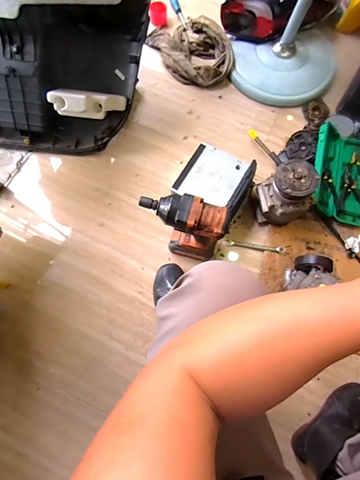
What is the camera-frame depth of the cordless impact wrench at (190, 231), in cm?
68.4
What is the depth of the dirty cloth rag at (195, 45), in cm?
100.3
